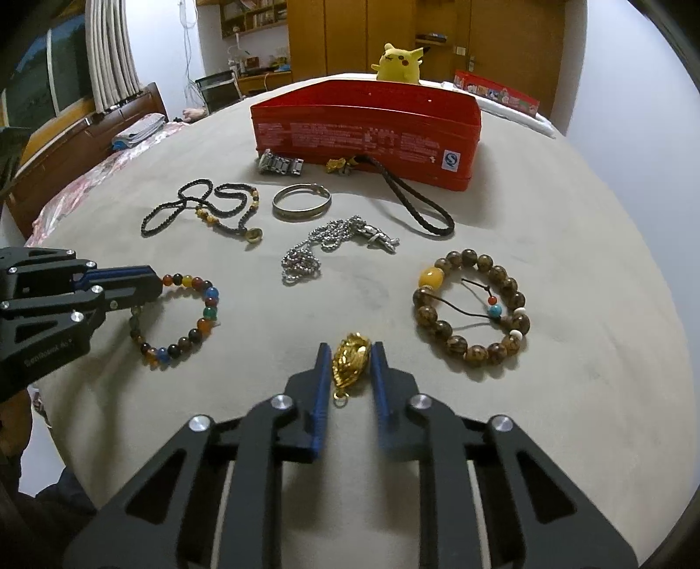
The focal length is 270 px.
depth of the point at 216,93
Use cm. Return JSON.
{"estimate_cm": 178}
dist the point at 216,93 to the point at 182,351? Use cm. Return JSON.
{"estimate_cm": 274}
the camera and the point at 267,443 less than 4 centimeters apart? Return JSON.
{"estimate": false}
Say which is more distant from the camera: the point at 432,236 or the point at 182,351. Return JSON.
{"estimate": "point at 432,236"}
